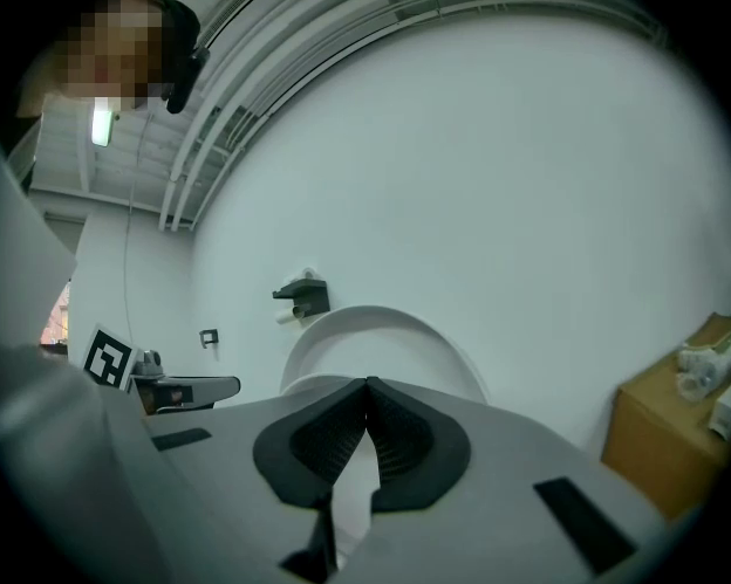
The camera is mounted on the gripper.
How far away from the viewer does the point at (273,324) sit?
It's 0.684 metres away.

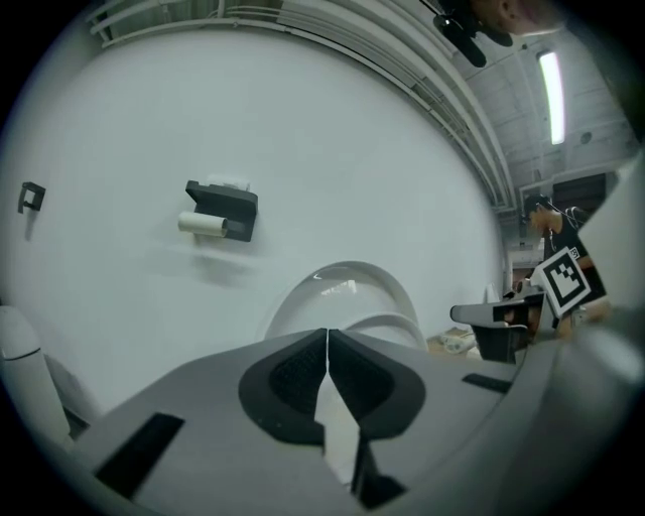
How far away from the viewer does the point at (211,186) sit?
It's 0.266 metres away.

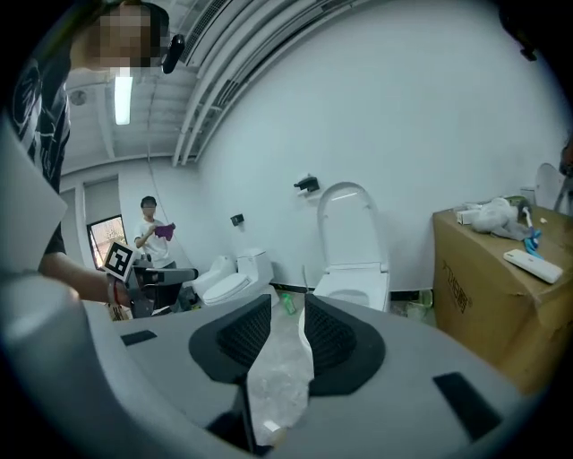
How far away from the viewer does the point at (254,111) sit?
It's 1.189 metres away.

